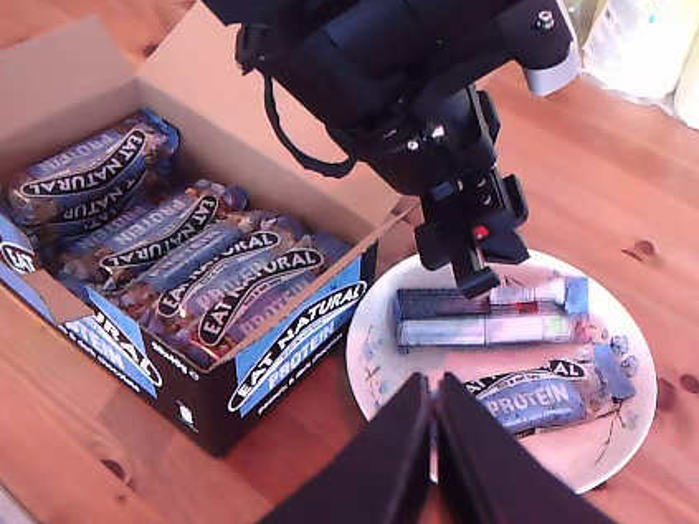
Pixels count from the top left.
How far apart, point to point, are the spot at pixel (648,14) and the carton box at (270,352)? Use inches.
18.6in
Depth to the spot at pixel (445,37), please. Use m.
0.285m
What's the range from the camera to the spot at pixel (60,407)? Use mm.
472mm
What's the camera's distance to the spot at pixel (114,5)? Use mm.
798mm
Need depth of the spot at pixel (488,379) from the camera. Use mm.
461mm
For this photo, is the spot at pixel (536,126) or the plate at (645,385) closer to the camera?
The plate at (645,385)
